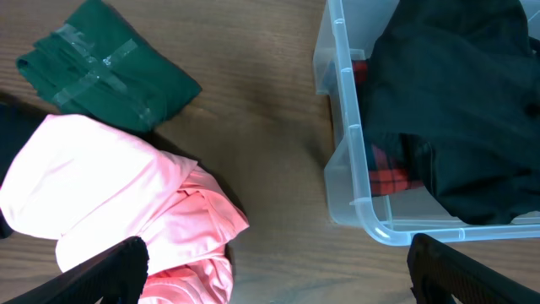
From where the camera stands, is the spot at pixel <132, 228> or the spot at pixel <5, 67> closer?
1. the spot at pixel <132, 228> 2. the spot at pixel <5, 67>
1.
Find which of the spot at pixel <481, 114> and the spot at pixel <164, 83> lies farther from the camera.
1. the spot at pixel <164, 83> 2. the spot at pixel <481, 114>
1.
Compute the depth of the spot at pixel <233, 248> in camera coordinates.
1. 30.0 cm 2. 16.4 cm
1.
How far away does the spot at pixel <11, 89> sit from the point where this was shot?
1. 15.4 cm 2. 22.4 cm 3. 32.5 cm 4. 10.6 cm
3.
Report the depth value at the spot at pixel <89, 75>.
1. 29.5 cm 2. 101.2 cm 3. 44.5 cm 4. 67.1 cm
1.
Length of the straight line joining the spot at pixel <164, 83> and the spot at pixel <89, 75>?
1. 29.0 cm 2. 7.7 cm 3. 14.9 cm
2.
